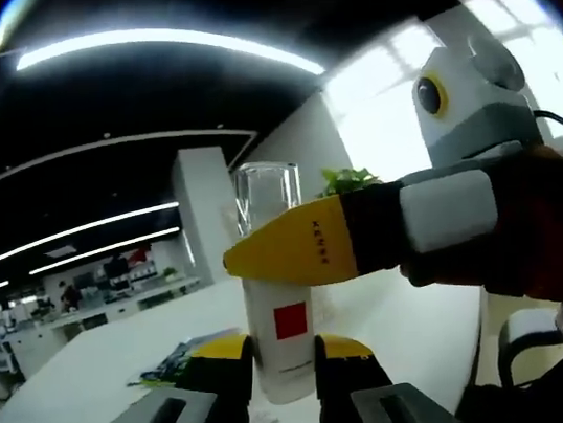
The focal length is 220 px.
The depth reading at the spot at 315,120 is 2.8 metres.
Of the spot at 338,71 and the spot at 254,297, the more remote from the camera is the spot at 338,71.
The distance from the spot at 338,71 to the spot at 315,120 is 0.8 metres.
